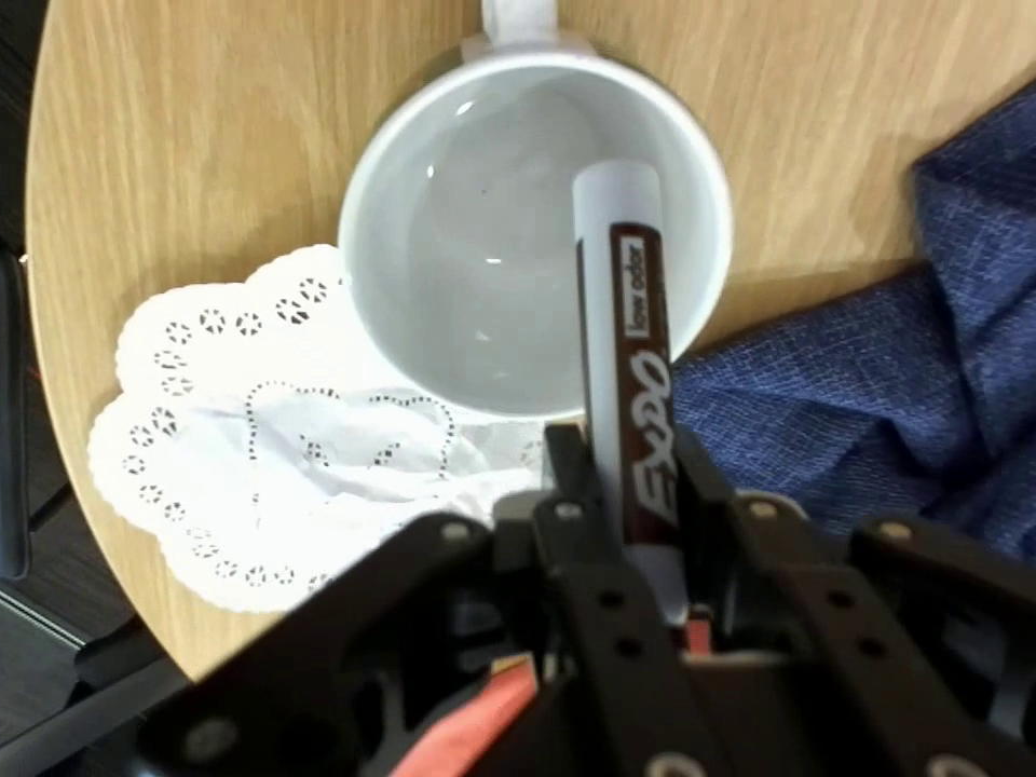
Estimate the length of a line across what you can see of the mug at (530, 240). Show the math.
True span ≈ 12.2 cm
Edges: (414, 383), (658, 84)
Span in the image = sqrt((658 - 414)^2 + (383 - 84)^2) = 386 px
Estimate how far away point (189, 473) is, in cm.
41.4
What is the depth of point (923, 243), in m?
0.338
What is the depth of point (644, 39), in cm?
29.0
